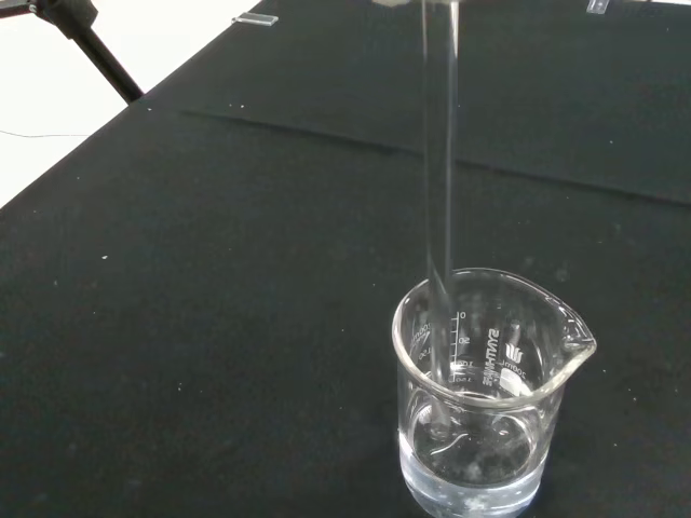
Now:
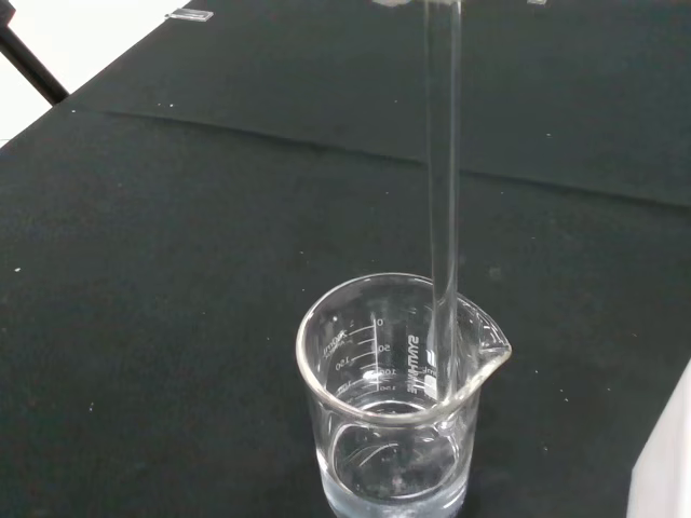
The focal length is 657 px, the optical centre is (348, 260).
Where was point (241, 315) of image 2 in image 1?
[315, 307]
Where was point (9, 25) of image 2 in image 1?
[91, 26]
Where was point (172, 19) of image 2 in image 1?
[239, 23]
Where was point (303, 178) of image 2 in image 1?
[371, 179]
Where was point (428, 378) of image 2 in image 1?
[504, 371]
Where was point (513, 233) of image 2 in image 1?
[579, 237]
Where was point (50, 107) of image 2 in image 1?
[126, 105]
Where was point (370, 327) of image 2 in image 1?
[454, 319]
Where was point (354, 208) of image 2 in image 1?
[421, 209]
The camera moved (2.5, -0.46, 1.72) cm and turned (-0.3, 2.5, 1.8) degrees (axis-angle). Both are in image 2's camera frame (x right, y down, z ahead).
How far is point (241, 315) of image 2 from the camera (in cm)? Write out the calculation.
Match in image 1: (315, 307)
Lens distortion: small
Corrected for the turn = (315, 307) rotated by (0.3, -2.5, -1.8) degrees = (288, 305)
Shift in x = 288 - 241 = 47 px
Pixels from centre = 288 - 348 = -60 px
Depth = (focal length * move right - pixels from centre * move ahead) / shift = (657 * 2.5 - (-60) * 1.72) / 47 = (1642.5 - (-103.2)) / 47 = 1745.7 / 47 = 37.1 cm
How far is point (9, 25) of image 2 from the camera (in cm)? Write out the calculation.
Match in image 1: (91, 26)
Lens distortion: small
Corrected for the turn = (91, 26) rotated by (0.3, -2.5, -1.8) degrees = (49, 27)
Shift in x = 49 - 9 = 40 px
Pixels from centre = 49 - 348 = -299 px
Depth = (focal length * move right - pixels from centre * move ahead) / shift = (657 * 2.5 - (-299) * 1.72) / 40 = (1642.5 - (-514.28)) / 40 = 2156.78 / 40 = 53.9 cm
